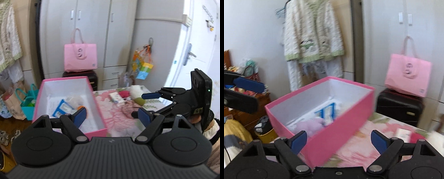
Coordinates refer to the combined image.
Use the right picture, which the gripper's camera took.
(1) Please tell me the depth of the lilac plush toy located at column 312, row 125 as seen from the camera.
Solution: 32.6 cm
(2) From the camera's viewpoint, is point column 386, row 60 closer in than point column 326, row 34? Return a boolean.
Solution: true
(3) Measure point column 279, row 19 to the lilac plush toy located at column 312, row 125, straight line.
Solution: 150.3 cm
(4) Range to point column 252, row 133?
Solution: 99.4 cm
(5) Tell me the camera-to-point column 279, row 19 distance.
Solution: 127.2 cm
